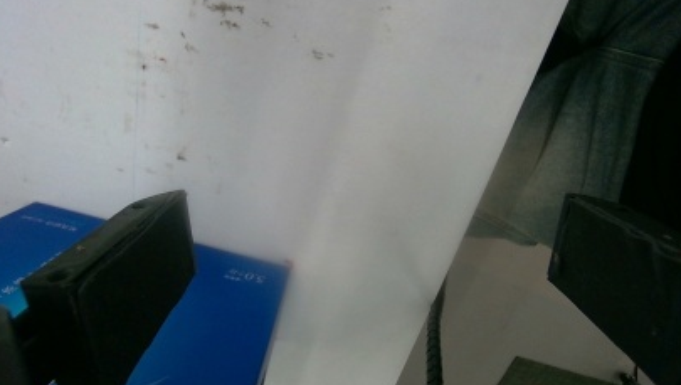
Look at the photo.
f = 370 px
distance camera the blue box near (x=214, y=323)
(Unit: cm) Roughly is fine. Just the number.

26

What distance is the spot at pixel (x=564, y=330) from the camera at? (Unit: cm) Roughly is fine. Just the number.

118

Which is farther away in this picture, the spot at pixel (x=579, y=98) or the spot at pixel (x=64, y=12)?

spot at pixel (x=579, y=98)

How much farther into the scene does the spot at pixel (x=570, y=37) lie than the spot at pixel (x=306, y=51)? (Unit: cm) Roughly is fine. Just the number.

16

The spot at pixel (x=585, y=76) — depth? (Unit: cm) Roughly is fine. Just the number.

41

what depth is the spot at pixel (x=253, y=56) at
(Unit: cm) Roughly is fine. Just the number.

28

